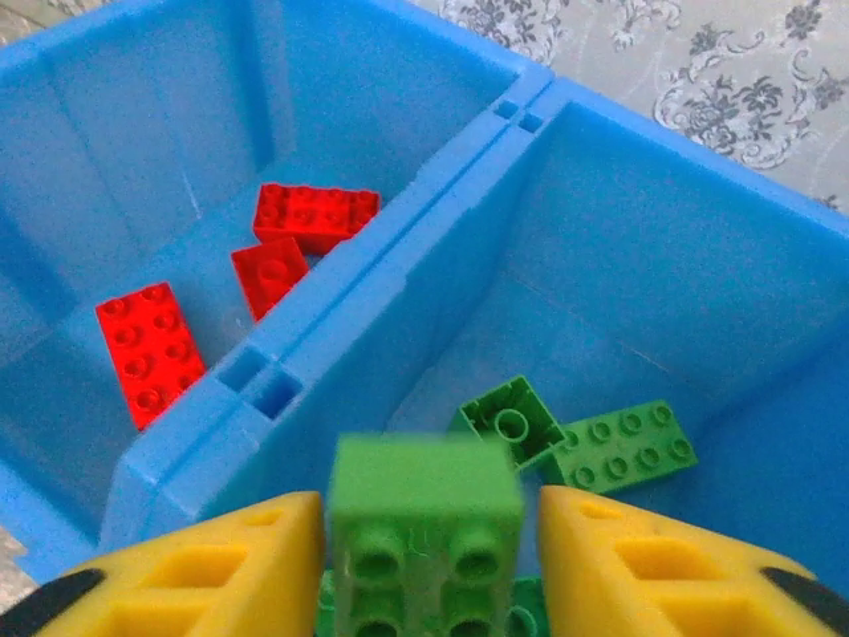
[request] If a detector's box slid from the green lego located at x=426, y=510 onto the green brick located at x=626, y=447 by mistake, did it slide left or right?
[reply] right
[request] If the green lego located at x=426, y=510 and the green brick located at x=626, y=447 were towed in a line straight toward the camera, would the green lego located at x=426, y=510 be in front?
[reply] yes
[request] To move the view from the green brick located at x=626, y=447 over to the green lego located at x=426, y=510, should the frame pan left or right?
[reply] left
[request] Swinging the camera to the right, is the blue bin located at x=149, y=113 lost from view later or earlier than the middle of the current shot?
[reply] earlier
